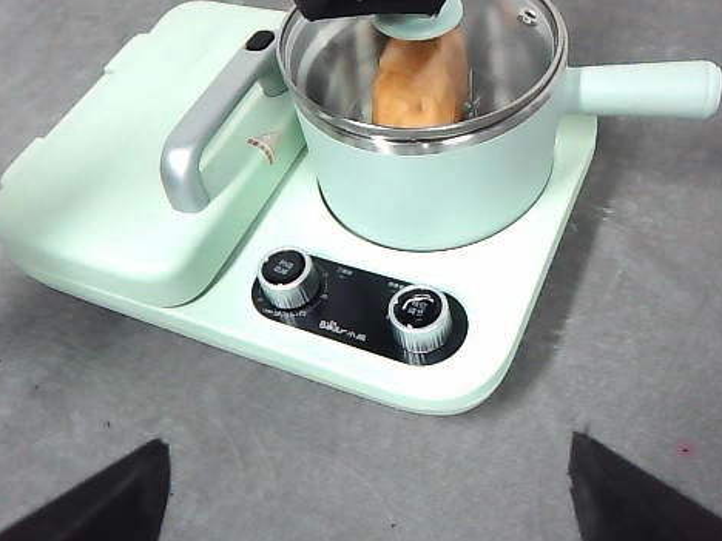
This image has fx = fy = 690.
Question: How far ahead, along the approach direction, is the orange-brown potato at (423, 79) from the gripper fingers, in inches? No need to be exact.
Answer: Approximately 12 inches.

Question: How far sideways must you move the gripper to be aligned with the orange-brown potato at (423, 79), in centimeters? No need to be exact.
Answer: About 3 centimeters right, I think.

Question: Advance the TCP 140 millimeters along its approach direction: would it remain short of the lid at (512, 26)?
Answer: yes

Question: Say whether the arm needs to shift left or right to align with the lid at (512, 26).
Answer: Looks like right.

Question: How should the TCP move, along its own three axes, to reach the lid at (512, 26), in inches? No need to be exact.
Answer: It's 3 inches right, 3 inches up and 13 inches forward in the gripper's frame.

